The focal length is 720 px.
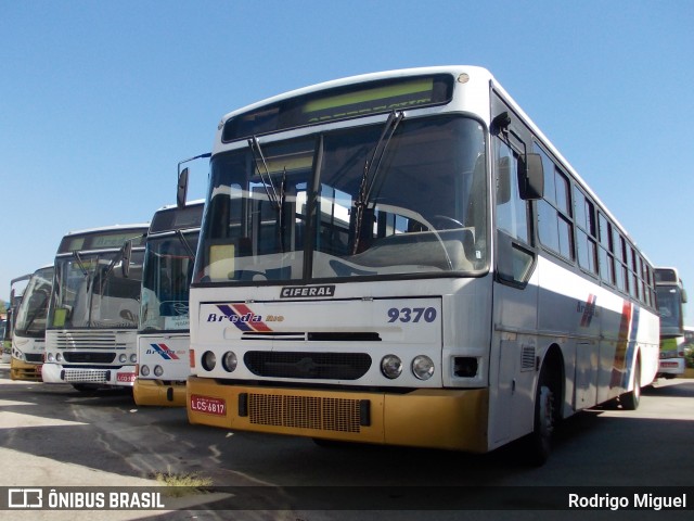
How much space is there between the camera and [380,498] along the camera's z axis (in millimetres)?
5676

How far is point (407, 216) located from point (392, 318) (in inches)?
31.5

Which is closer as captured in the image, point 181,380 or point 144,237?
point 181,380

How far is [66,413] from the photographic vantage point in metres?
11.7

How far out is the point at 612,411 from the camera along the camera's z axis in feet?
43.0

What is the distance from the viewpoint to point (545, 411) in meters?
6.80

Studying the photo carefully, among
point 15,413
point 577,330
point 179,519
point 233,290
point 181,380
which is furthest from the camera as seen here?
point 15,413

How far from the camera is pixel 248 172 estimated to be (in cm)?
648

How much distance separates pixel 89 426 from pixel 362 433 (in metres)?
6.12

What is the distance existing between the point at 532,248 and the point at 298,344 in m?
2.41

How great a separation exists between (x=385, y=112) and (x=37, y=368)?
12794 mm

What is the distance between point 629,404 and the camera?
13.1m

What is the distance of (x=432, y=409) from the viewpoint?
5.09 metres

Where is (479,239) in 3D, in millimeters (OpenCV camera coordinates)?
(1004, -160, 5406)

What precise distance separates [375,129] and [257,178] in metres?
1.21

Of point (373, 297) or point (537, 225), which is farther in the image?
point (537, 225)

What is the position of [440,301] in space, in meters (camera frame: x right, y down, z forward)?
(0.69, 0.30, 5.23)

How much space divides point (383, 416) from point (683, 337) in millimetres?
17984

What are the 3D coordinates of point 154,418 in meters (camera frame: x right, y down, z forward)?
(-3.03, 2.48, 11.27)

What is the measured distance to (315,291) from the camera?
5.69 m

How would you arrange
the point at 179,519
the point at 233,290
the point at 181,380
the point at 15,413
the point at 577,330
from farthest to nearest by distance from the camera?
1. the point at 15,413
2. the point at 181,380
3. the point at 577,330
4. the point at 233,290
5. the point at 179,519

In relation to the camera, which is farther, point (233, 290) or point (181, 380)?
point (181, 380)

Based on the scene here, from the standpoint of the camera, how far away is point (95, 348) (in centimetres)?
1280
